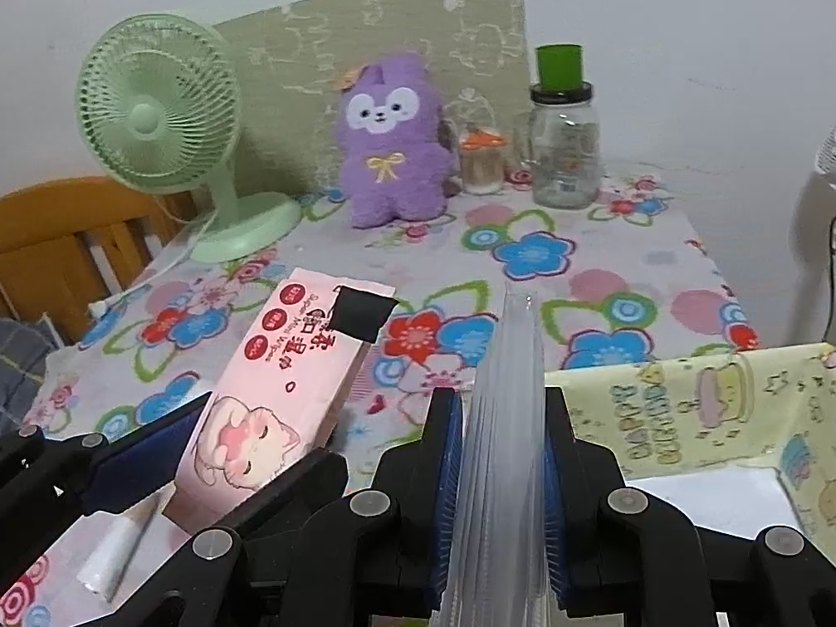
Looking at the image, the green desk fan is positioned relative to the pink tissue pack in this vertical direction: up.
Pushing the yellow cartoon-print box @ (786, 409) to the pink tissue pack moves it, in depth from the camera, closer
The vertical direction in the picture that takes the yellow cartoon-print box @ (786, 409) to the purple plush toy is up.
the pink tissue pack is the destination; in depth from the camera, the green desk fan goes closer
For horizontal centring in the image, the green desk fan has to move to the right.
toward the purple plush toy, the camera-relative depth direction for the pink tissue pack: farther
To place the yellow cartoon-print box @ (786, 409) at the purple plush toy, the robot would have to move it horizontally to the left in the image.
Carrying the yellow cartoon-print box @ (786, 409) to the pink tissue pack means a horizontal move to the left in the frame.
